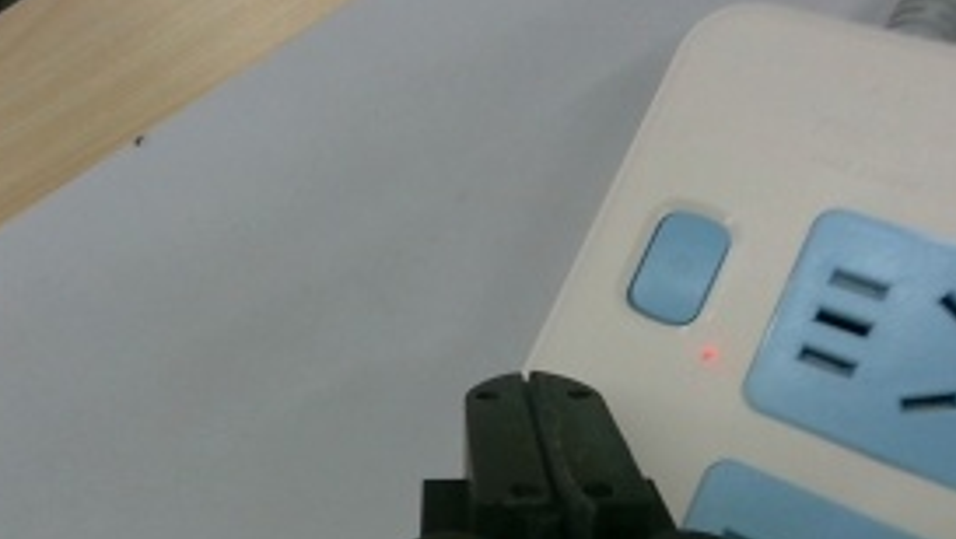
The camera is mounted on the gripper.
Guess how far the blue switch @ (681,267) is from the lens. Give it in inches. Number only.
Answer: 4.7
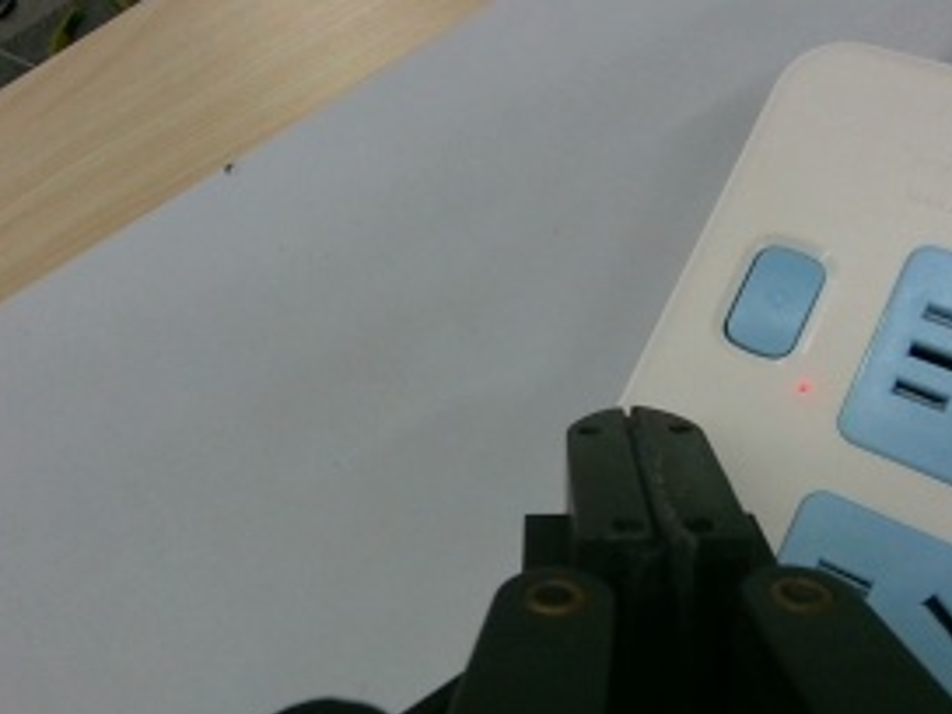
Guess how far the power strip is from the lens. Give it in inches. Number only.
Answer: 4.5
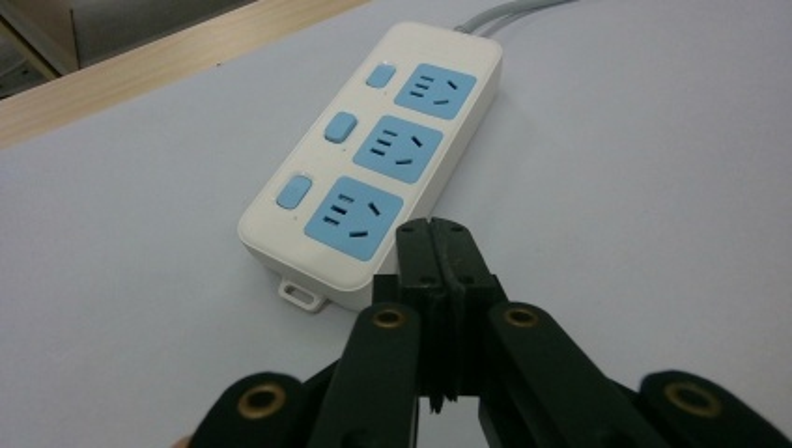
Guess how far the power strip is from the lens. Give it in inches. Number only.
Answer: 7.3
